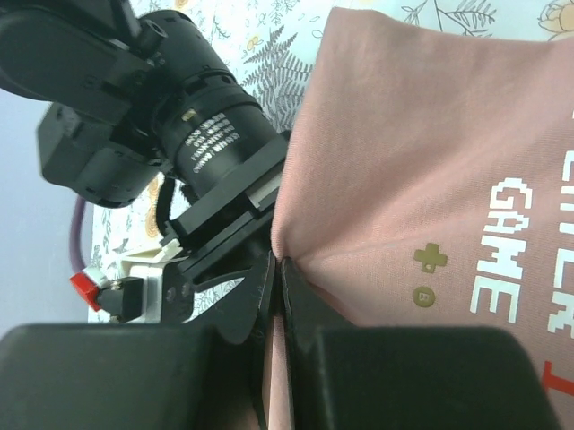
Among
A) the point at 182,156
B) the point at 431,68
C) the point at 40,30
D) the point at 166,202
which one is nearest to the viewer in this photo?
the point at 40,30

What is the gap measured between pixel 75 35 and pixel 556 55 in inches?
7.66

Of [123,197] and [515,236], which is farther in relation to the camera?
[123,197]

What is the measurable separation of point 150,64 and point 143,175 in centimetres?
8.4

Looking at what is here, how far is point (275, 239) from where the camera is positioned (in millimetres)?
138

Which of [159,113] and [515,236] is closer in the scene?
[515,236]

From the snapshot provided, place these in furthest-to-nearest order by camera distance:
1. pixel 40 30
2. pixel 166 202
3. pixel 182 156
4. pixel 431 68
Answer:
pixel 166 202, pixel 182 156, pixel 431 68, pixel 40 30

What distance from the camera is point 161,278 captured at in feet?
0.65

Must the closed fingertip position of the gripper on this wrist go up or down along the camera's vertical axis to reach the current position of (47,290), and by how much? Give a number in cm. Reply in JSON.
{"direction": "down", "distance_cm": 8.3}

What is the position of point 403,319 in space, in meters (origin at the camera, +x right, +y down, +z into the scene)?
(0.051, 0.042, 0.144)

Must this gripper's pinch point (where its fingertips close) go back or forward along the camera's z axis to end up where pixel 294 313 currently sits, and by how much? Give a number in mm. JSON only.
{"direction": "back", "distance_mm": 66}

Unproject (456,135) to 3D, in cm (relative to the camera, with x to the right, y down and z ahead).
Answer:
(7.8, -3.6, 15.4)

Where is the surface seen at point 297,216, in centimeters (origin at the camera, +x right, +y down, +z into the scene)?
(0.7, -0.1, 13.8)

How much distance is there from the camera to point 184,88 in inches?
6.96

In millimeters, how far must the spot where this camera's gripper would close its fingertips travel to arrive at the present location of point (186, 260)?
50

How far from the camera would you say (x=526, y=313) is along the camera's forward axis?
0.13 meters

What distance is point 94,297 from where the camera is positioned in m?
0.19

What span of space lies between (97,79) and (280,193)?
9.2cm

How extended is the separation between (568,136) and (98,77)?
0.19 meters

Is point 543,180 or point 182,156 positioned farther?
point 182,156

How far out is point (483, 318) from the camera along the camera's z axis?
0.446 ft

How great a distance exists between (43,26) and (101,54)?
0.02 metres

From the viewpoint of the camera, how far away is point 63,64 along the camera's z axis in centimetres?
13.5

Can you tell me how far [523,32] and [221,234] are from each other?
6.82 inches

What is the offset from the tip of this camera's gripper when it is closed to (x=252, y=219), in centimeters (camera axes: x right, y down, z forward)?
(-1.1, -1.7, 1.6)

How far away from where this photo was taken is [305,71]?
0.850ft

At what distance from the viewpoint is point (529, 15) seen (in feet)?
0.54
